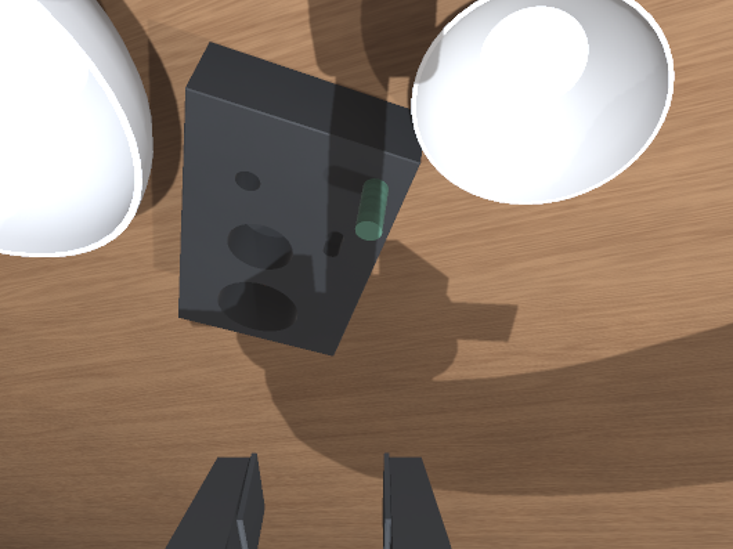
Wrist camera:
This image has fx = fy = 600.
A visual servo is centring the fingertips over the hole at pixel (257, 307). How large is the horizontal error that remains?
approx. 5 in
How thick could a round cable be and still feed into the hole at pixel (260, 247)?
approx. 1 in
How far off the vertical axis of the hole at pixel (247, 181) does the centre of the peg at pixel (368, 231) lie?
approx. 2 in
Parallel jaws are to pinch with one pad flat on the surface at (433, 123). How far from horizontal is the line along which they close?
approx. 30 deg
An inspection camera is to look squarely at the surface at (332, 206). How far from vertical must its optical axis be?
approx. 0 deg
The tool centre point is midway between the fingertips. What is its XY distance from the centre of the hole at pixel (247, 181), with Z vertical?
approx. 3 in
